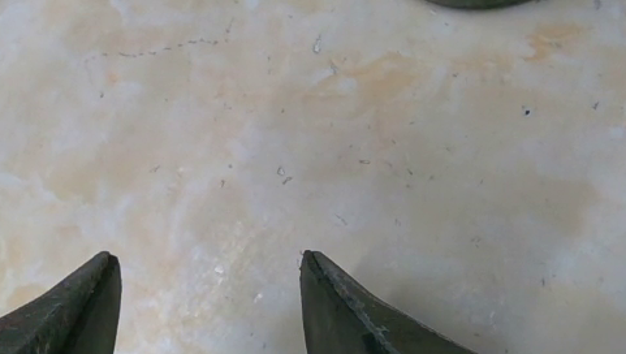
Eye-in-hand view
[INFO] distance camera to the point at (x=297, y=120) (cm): 19.7
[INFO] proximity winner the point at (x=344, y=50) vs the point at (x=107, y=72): point at (x=344, y=50)
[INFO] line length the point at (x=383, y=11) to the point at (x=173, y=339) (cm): 13.4
